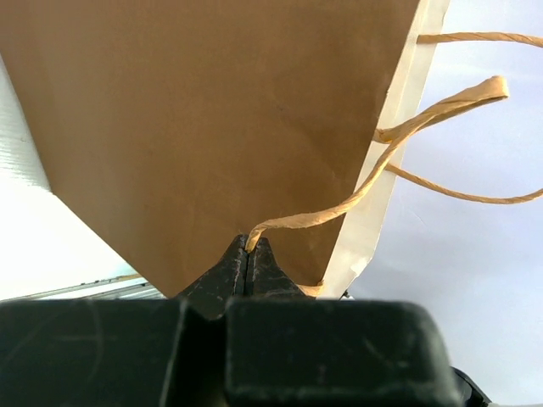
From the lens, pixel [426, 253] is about 80.7 cm away.
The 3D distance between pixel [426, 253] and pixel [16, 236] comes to 80.5 cm.
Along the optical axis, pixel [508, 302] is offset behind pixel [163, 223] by 49.7 cm.
